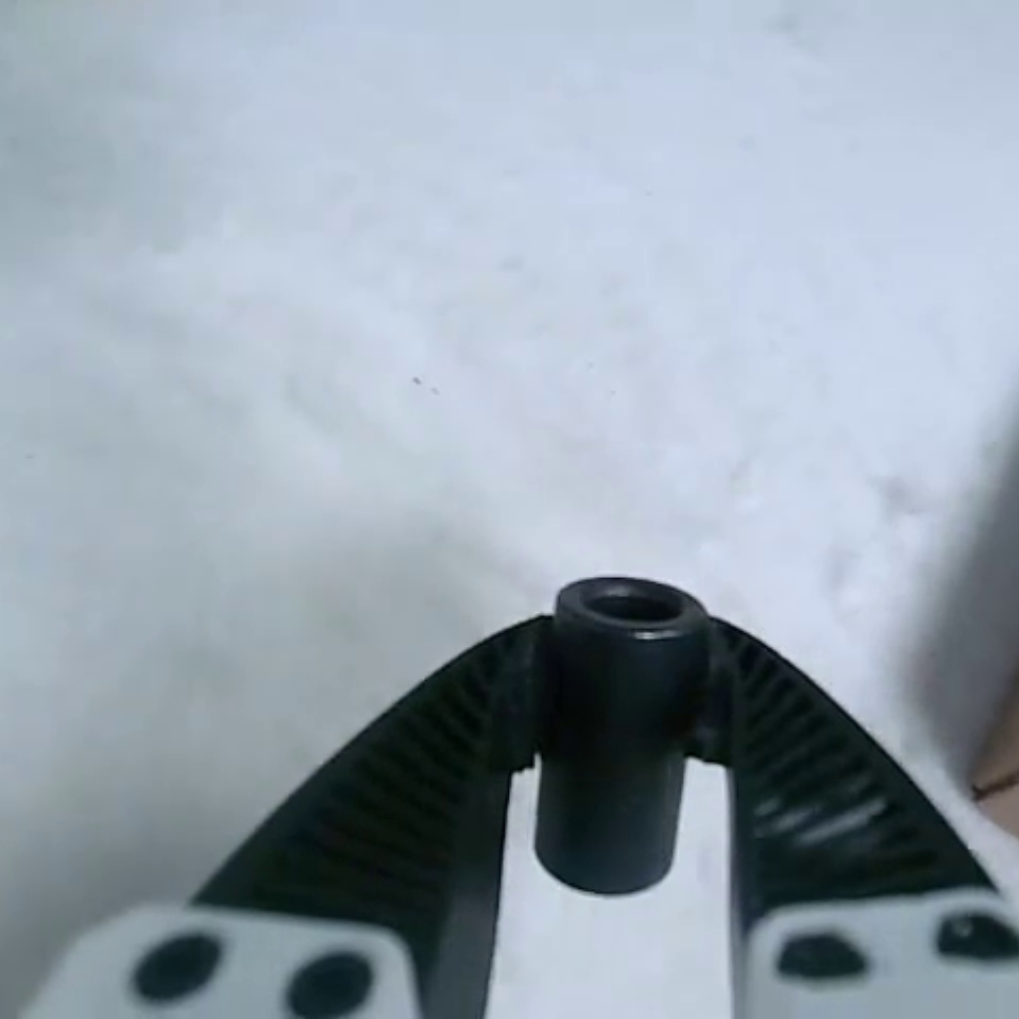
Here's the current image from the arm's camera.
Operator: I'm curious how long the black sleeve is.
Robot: 0.04 m
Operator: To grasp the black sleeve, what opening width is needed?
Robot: 0.02 m
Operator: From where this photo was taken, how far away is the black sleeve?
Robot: 0.12 m
